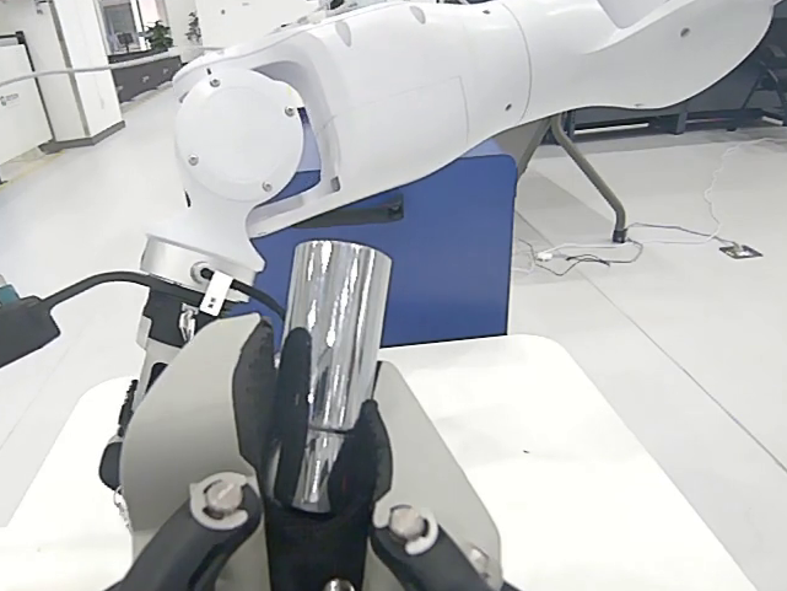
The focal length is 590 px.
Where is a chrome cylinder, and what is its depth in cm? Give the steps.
Pixel: (333, 355)
Endpoints: (308, 509), (345, 242)
Size in the image = sqrt((345 - 308)**2 + (509 - 242)**2) = 270 px
Actual size ~ 5.6 cm
Depth = focal length * actual size / size in the image = 590 * 5.6 / 270 = 12.2 cm
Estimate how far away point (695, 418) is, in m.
1.544
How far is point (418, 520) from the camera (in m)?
0.092
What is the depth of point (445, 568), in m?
0.085
